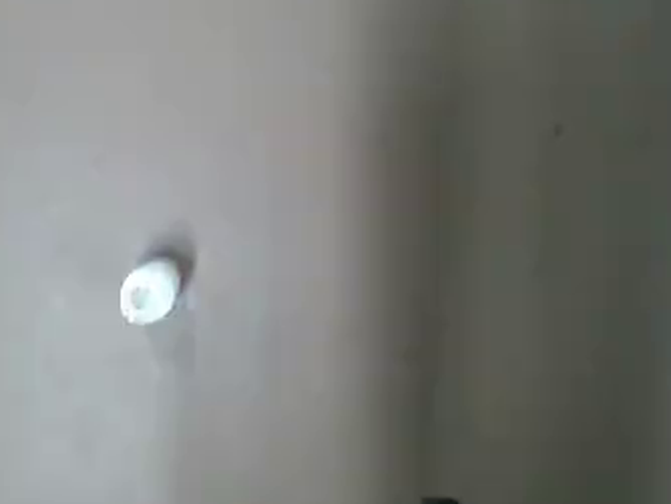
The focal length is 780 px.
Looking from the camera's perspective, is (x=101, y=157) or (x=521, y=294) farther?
(x=521, y=294)

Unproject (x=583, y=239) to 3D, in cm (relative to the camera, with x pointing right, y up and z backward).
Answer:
(16.1, 0.8, -53.7)

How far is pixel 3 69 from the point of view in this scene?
1.614ft

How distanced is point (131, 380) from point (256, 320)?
0.098m

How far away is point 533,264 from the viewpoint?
1.764 ft

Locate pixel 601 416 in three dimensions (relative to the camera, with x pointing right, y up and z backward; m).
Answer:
(0.180, -0.113, -0.559)

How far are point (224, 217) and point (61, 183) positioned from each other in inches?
4.42

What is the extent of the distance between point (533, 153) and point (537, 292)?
0.092m

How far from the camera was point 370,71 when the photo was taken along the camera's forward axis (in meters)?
0.509

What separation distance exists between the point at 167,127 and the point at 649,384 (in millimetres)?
369

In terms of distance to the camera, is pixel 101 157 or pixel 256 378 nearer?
pixel 101 157

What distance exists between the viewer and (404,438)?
0.553 metres

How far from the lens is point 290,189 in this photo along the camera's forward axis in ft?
1.700

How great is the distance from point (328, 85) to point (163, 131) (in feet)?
0.367

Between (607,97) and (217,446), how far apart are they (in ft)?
1.146

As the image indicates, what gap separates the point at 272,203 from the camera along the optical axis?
20.44 inches

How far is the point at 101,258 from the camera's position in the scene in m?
0.517

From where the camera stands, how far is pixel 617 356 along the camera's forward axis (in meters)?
0.553

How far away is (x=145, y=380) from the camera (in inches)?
21.03

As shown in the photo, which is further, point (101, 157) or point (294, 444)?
point (294, 444)

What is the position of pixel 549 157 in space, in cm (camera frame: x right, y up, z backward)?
(13.7, 6.1, -52.6)
